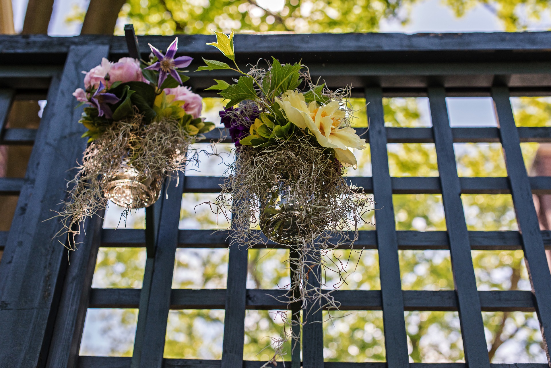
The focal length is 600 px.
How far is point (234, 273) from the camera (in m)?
0.970
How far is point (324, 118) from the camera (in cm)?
74.4
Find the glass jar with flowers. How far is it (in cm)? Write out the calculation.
Pixel: (133, 132)
Opposite edges: (75, 233), (177, 40)
Span in pixels = sqrt((177 - 75)**2 + (233 - 40)**2) = 218 px
True span ~ 31.8 cm
Depth = focal length * true span / span in pixels = 600 * 31.8 / 218 = 87.5 cm
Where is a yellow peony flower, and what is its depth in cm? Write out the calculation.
Pixel: (323, 125)
Opposite edges: (282, 94), (357, 161)
Span in pixels = sqrt((357 - 282)**2 + (161 - 94)**2) = 101 px
True span ~ 12.6 cm
Depth = focal length * true span / span in pixels = 600 * 12.6 / 101 = 74.9 cm
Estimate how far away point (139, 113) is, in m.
0.880
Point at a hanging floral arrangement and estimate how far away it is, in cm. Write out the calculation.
Pixel: (290, 167)
Opposite edges: (231, 34), (323, 306)
Span in pixels = sqrt((323 - 231)**2 + (306 - 34)**2) = 287 px
True span ~ 36.4 cm
Depth = focal length * true span / span in pixels = 600 * 36.4 / 287 = 76.1 cm
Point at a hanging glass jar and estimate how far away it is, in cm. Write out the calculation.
Pixel: (287, 214)
Opposite edges: (270, 182), (302, 242)
Span in pixels = sqrt((302 - 270)**2 + (242 - 182)**2) = 68 px
True span ~ 8.4 cm
Depth = focal length * true span / span in pixels = 600 * 8.4 / 68 = 74.1 cm
